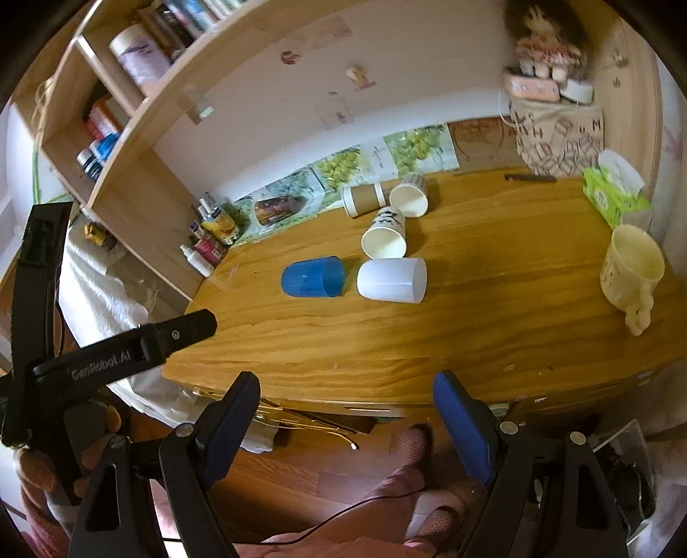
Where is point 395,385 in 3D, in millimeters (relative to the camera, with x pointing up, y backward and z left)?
(-103, -318, -60)

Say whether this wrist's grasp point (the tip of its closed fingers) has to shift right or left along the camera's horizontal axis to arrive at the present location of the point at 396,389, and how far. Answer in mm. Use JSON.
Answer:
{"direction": "right", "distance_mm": 59}

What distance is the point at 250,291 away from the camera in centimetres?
58.1

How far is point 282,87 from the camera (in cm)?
43.9

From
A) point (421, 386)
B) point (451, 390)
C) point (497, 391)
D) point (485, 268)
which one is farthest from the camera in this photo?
point (485, 268)

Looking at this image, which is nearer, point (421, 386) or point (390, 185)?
point (421, 386)

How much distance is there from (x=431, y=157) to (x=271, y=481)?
4.628 ft

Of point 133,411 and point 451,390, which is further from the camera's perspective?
point 133,411

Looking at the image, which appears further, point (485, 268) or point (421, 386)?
point (485, 268)

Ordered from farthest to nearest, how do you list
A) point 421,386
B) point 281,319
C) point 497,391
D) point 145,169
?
point 145,169 → point 281,319 → point 421,386 → point 497,391

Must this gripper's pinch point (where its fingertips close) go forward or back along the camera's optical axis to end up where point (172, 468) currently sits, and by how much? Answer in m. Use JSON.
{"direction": "back", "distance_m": 0.077}

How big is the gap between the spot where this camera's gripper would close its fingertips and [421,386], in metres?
0.20

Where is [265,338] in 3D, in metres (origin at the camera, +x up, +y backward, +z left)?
(-0.065, -0.471, 0.152)

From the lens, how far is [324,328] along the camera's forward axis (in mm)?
422

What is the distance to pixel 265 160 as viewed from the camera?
2.022 feet

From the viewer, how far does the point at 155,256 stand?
0.60m

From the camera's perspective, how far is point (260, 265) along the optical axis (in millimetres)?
630

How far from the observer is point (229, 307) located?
0.59 metres

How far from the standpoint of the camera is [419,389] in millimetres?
302

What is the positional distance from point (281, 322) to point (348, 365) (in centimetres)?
17.2

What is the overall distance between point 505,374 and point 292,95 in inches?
26.18

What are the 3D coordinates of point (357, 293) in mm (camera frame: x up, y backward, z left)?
(16, -432, -15)

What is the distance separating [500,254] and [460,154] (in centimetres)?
33.3

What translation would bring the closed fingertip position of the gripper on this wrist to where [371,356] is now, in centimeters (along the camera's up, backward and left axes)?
(-3.7, -22.7, -3.1)

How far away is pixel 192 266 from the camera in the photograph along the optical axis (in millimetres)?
722

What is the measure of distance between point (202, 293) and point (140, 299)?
0.20 m

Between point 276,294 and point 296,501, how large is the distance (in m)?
0.98
